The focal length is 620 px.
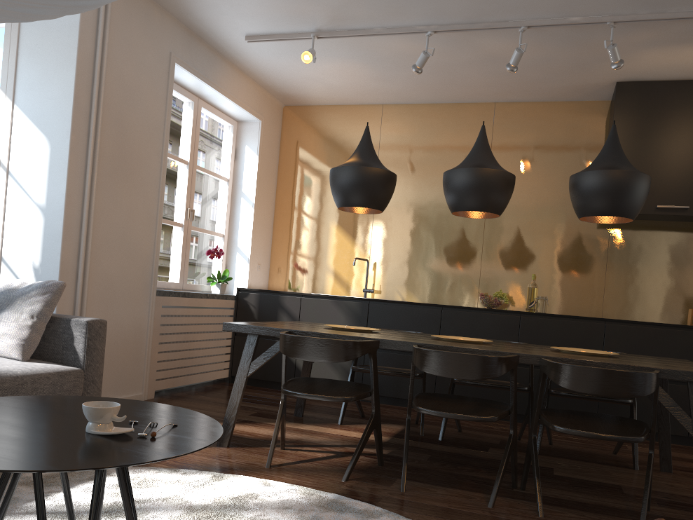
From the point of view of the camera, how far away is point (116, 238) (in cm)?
415

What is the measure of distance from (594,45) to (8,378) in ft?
13.7

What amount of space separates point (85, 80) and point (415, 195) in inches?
123

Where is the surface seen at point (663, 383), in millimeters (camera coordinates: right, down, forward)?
(1861, 726, 3586)

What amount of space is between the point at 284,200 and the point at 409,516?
4360 millimetres

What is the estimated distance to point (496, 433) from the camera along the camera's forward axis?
434 centimetres

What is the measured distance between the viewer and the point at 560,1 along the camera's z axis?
390cm

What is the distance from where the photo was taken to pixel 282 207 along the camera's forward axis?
6402 millimetres

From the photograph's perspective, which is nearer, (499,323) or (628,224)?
(499,323)

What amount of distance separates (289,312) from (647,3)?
350cm

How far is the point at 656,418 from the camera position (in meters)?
2.68

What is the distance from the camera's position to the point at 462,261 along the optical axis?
5.78m

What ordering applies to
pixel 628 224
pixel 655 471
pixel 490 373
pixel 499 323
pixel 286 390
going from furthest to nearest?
pixel 628 224 → pixel 499 323 → pixel 655 471 → pixel 286 390 → pixel 490 373

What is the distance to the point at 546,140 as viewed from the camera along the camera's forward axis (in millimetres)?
5641

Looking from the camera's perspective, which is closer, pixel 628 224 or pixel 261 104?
pixel 628 224

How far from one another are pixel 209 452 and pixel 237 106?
3.41m

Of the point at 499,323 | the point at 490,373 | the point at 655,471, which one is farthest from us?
the point at 499,323

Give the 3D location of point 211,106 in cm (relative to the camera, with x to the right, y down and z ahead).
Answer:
(-120, -135, 563)

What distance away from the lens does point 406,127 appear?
6062 mm

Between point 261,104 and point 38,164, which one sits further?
point 261,104

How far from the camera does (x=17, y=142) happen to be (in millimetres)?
3858

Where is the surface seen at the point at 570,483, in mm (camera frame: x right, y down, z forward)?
(1170, 1170, 3159)

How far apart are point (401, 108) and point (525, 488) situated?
4.06 meters
